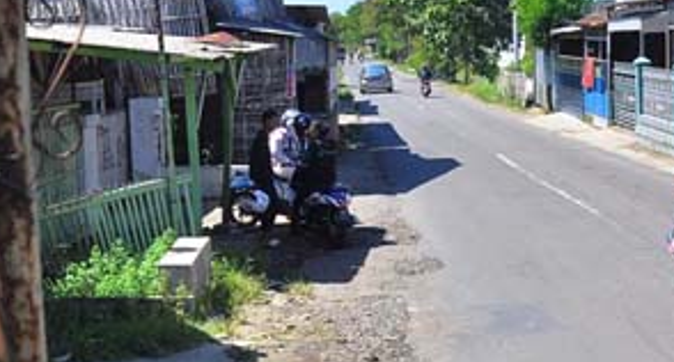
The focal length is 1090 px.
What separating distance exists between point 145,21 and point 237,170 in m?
3.33

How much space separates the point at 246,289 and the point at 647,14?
18.8 m

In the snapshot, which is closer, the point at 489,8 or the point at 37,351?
the point at 37,351

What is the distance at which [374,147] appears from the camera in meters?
24.6

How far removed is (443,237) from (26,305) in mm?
10611

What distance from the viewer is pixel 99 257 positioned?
1009 cm

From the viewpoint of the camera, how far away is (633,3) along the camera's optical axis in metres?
27.5

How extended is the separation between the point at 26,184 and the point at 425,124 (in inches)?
1135

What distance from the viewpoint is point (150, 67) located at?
1666 centimetres

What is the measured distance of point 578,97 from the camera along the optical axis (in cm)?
3278

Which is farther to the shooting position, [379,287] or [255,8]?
[255,8]

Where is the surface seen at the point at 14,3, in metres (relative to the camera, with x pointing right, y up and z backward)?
(-0.72, 0.40, -2.40)

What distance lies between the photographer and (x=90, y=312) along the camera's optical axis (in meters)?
8.80

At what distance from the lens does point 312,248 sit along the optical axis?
1251 centimetres

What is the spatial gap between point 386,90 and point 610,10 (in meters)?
22.0

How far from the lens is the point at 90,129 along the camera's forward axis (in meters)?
14.1

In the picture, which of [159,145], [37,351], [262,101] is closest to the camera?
[37,351]

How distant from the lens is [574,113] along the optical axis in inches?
1313

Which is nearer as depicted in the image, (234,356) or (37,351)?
(37,351)

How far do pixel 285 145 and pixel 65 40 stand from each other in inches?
122

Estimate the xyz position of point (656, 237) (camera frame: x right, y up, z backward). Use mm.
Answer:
(3546, -610, -12478)

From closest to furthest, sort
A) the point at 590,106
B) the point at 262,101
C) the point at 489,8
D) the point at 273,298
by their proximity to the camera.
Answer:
1. the point at 273,298
2. the point at 262,101
3. the point at 590,106
4. the point at 489,8

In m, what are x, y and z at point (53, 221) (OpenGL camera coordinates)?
(-2.71, -0.38, -10.40)
